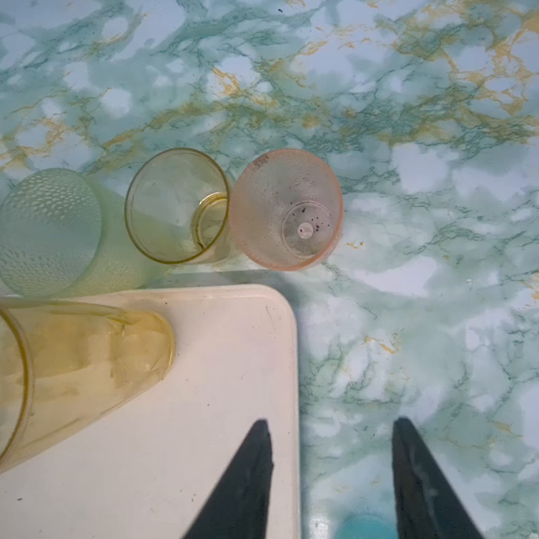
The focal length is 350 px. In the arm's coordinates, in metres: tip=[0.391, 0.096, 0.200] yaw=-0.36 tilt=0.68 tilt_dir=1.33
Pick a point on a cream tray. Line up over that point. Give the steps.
Cream tray: pixel (148, 450)
Spot straight below the gripper: (345, 360)
Error right in the image ≈ -0.160 m
Error up in the image ≈ -0.069 m
Image right, in the arm's axes = (cos(yaw), sin(yaw)) = (cos(-0.36), sin(-0.36)) = (0.936, -0.352)
Image up, in the arm's axes = (-sin(yaw), cos(yaw)) = (0.352, 0.936)
Move = error right * image right + error up * image up = -0.160 * (0.936, -0.352) + (-0.069) * (0.352, 0.936) = (-0.174, -0.008) m
Goal = tip + move = (0.391, 0.096) + (-0.174, -0.008) = (0.217, 0.088) m
Distance to move = sqrt((-0.174)^2 + (-0.008)^2) = 0.174 m
Lined up before the move (within 0.02 m)? 0.174 >= 0.02, so no
